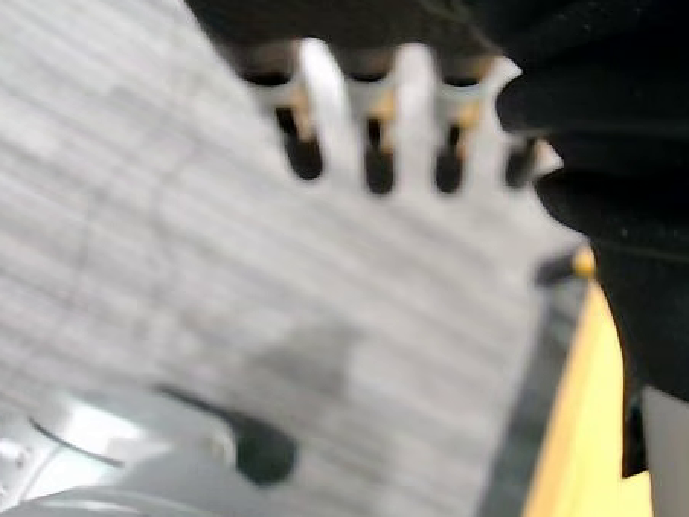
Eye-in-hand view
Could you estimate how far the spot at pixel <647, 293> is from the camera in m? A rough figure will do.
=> 0.06 metres
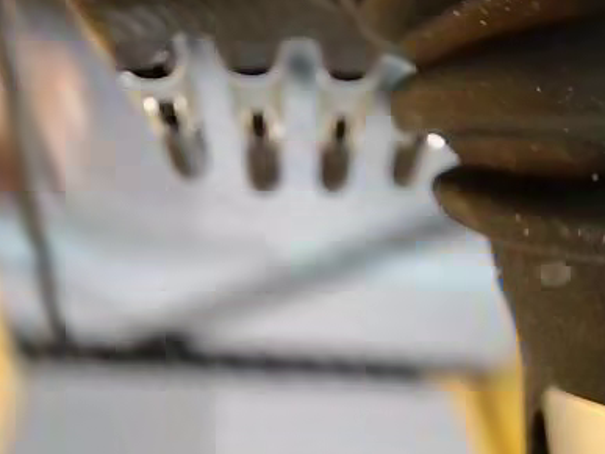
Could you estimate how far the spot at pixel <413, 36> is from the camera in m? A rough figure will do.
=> 0.07 metres
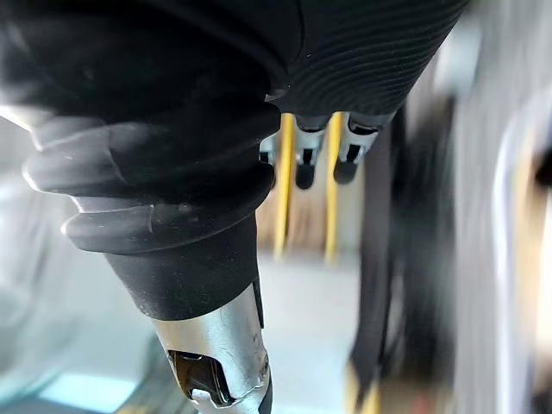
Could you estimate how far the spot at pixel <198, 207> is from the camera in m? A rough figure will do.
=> 0.06 metres
